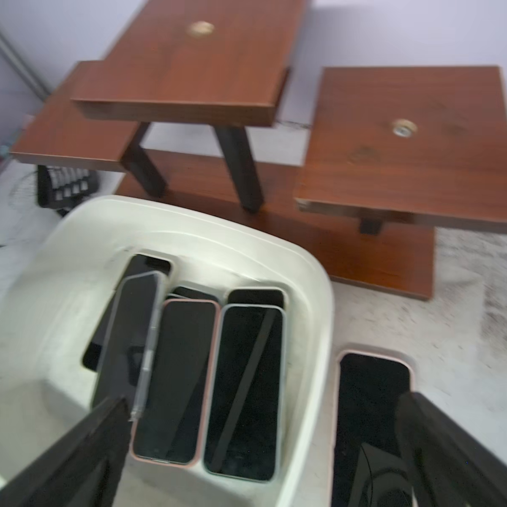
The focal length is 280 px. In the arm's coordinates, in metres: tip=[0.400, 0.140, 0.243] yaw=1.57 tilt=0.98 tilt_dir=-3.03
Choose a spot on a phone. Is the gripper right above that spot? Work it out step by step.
Phone: pixel (241, 449)
Where the gripper would land: (296, 418)
Gap right in the picture ~ -0.053 m
Gap up in the picture ~ -0.025 m
Picture right, in the arm's axes = (cos(yaw), sin(yaw)) = (cos(1.57), sin(1.57)) = (0.001, 1.000)
Picture up, in the arm's axes = (-sin(yaw), cos(yaw)) = (-1.000, 0.001)
Move = gap right * picture right + gap up * picture up = -0.053 * (0.001, 1.000) + (-0.025) * (-1.000, 0.001) = (0.025, -0.053) m
Target = tip + move = (0.400, 0.140) + (0.025, -0.053) = (0.425, 0.087) m
Distance to move = sqrt(0.025**2 + (-0.053)**2) = 0.059 m
Lined up (within 0.02 m)? 0.059 >= 0.02, so no
